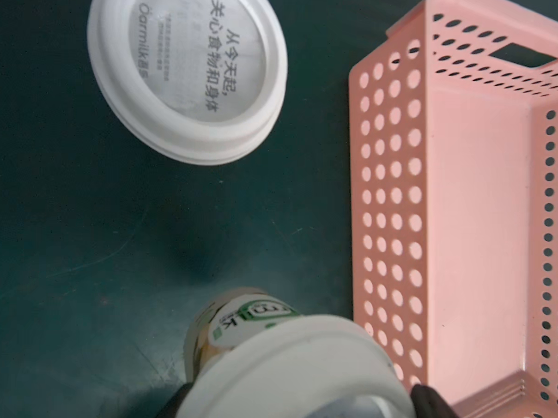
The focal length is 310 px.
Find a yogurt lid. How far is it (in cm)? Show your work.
Pixel: (187, 50)
Edges: (91, 62), (286, 62)
Apparent size = 286 - 91 = 195 px
Actual size: about 6.8 cm
Depth = focal length * actual size / apparent size = 310 * 6.8 / 195 = 10.8 cm
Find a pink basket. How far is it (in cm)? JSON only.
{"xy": [495, 148], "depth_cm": 30.2}
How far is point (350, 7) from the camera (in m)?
0.22
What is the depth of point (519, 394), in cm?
34.6
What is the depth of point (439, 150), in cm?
26.6
